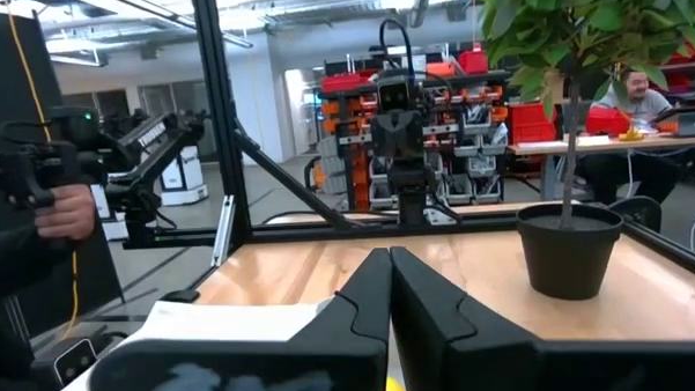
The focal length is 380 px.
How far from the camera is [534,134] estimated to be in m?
2.16

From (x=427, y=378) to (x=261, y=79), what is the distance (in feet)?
16.96

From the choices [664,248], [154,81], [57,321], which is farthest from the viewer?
[154,81]

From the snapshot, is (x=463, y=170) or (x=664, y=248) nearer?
(x=664, y=248)

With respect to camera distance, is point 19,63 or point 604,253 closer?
point 604,253

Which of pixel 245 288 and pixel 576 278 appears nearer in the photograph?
pixel 576 278

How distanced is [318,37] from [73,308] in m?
3.97

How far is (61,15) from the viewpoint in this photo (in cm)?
431.6

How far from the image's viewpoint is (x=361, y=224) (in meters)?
0.74

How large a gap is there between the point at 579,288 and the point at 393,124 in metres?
0.32

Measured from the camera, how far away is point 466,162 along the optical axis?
6.943ft

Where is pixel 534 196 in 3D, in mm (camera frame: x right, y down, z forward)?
(1470, 4, 2907)

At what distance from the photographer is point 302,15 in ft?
15.46

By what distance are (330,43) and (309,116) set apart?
3.139 ft

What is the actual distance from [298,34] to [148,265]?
3390 millimetres

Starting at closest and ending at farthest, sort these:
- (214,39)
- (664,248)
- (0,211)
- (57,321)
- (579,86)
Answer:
(579,86), (664,248), (214,39), (0,211), (57,321)

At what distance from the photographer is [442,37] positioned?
14.982 feet

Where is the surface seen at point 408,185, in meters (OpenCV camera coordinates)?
(0.115, -0.018, 0.701)

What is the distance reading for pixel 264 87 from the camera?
4883 mm

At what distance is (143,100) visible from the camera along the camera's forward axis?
14.622 feet

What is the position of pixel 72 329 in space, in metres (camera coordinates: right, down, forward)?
(-1.426, 0.692, 1.920)

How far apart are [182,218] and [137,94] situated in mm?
1915

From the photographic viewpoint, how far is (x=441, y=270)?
0.57 m
